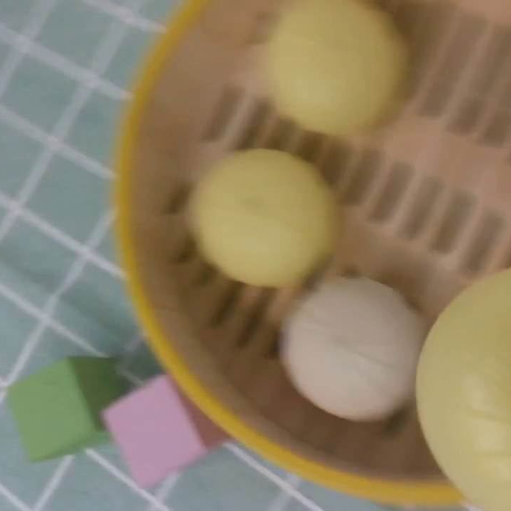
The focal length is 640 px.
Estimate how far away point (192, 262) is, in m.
0.280
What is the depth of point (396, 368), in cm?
22.6
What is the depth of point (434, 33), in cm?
27.7
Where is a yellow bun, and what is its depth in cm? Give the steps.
Location: (263, 204)
Endpoints: (215, 168), (314, 267)
Span in the image = sqrt((314 - 215)^2 + (267 - 168)^2) = 140 px
Real span: about 5.4 cm
Distance = focal length * real span / span in the image = 640 * 5.4 / 140 = 24.7 cm
